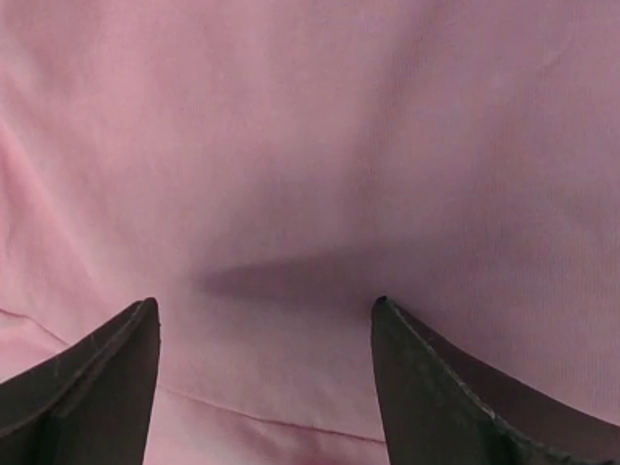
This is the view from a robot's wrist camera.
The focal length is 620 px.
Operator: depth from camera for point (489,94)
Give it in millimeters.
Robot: Maybe 132 mm.
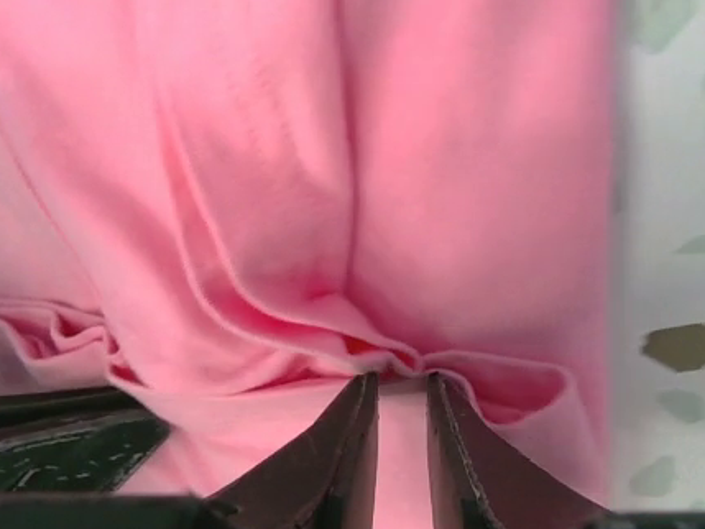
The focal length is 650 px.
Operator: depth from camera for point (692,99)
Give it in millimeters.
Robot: Maybe 108 mm.
